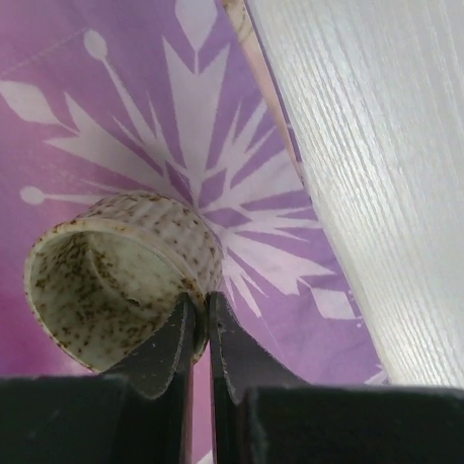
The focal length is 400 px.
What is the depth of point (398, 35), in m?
0.151
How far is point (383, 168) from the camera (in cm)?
17.3
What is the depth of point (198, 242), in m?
0.150
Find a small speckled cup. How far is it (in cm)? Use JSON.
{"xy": [107, 284], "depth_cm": 18.0}
